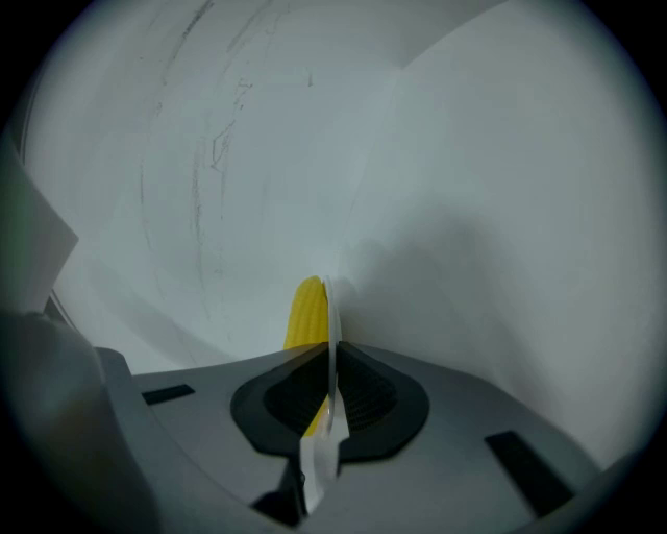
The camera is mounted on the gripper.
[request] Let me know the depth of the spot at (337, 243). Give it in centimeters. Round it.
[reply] 22 centimeters.
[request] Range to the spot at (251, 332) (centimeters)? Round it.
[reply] 29 centimeters.
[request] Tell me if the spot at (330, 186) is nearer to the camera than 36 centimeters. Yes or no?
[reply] Yes.
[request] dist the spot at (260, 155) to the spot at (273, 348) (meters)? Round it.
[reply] 0.37 meters.
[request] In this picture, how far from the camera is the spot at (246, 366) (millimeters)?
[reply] 64 millimeters.
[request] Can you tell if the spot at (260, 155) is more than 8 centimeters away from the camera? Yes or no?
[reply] Yes.
